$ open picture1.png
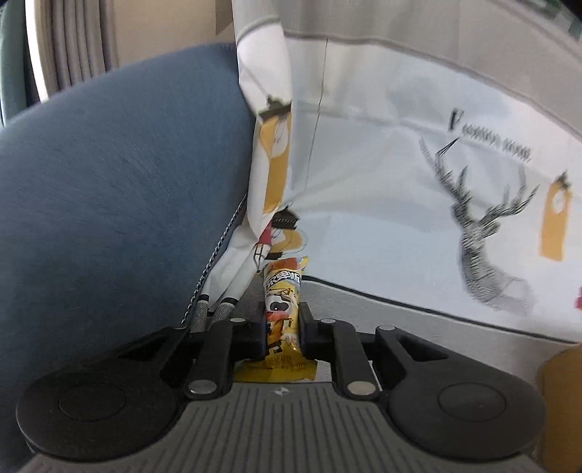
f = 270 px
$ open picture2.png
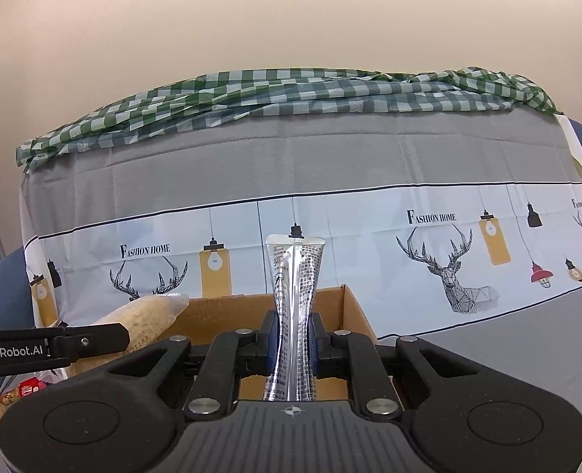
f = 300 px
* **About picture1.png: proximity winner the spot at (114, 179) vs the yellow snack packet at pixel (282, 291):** the spot at (114, 179)
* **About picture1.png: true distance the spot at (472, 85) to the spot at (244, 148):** 28 centimetres
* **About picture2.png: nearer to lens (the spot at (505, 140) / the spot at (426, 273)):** the spot at (426, 273)
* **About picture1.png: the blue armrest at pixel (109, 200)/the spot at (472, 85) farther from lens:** the spot at (472, 85)
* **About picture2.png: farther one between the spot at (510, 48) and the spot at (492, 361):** the spot at (510, 48)
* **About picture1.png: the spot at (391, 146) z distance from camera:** 28 centimetres
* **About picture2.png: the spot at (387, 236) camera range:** 59 centimetres
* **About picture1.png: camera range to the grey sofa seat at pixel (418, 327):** 20 centimetres
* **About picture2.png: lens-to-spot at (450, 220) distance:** 60 centimetres
